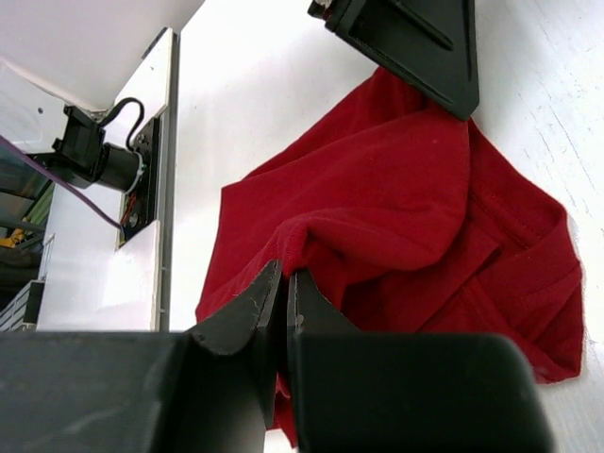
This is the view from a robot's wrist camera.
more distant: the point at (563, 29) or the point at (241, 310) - the point at (563, 29)
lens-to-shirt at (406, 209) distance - 21.7 centimetres
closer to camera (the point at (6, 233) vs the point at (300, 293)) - the point at (300, 293)
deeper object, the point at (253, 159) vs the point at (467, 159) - the point at (253, 159)
